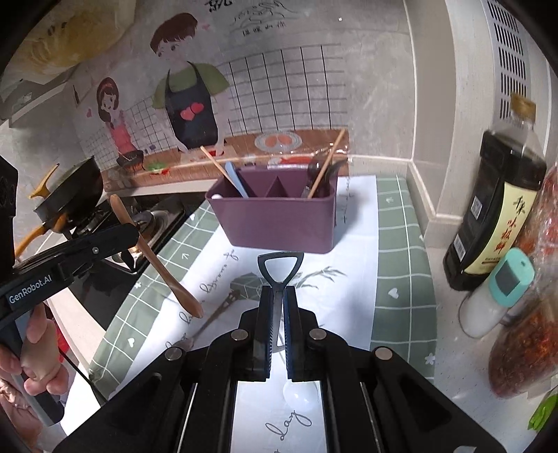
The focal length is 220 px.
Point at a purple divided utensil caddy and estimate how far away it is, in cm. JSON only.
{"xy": [274, 219], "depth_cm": 30.0}
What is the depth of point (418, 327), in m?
0.197
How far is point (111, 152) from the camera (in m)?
0.663
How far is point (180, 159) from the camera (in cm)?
59.8
